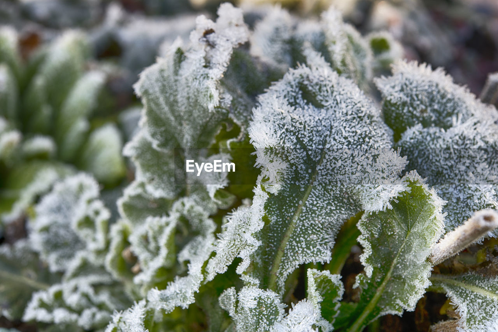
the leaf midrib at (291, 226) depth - 25 centimetres
